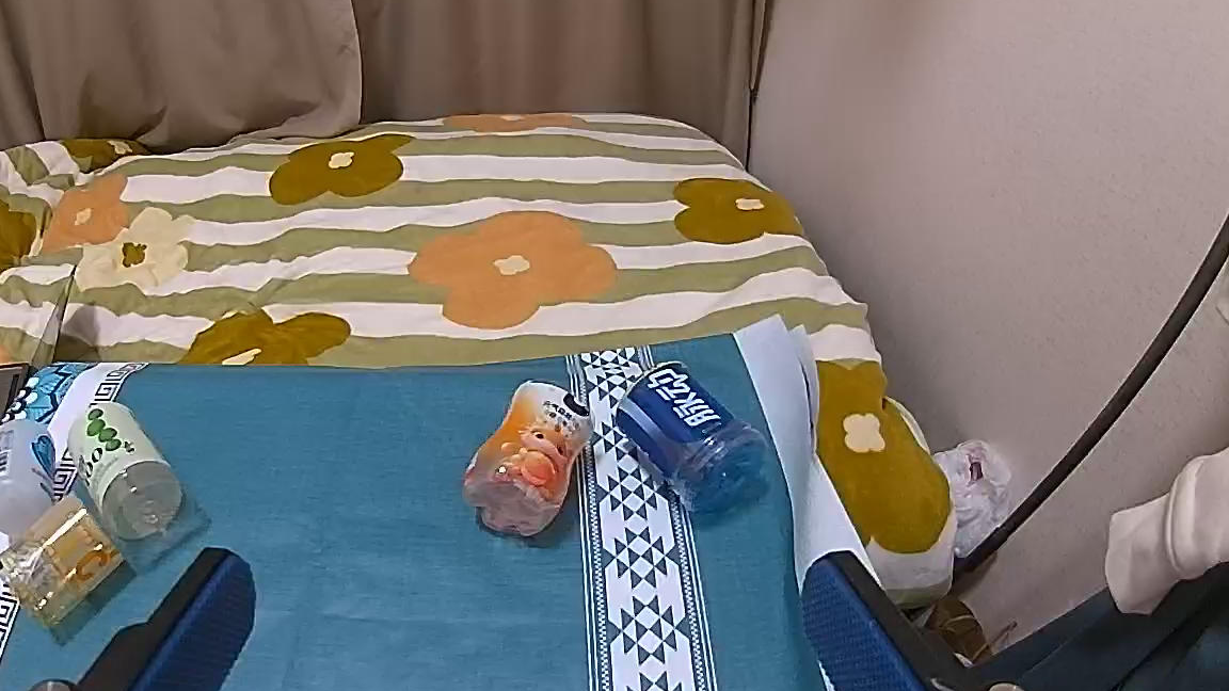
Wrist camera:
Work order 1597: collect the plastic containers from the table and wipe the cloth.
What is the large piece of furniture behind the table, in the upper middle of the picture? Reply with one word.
Bed

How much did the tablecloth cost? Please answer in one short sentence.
I can't tell the tablecloth's price from a photo.

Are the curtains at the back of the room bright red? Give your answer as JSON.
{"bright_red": false, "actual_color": "brownish beige"}

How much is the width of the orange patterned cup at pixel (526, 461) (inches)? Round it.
2 inches.

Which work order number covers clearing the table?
Work order 1597

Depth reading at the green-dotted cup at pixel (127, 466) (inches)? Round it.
14 inches.

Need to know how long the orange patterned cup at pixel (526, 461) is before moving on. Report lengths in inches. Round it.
4 inches.

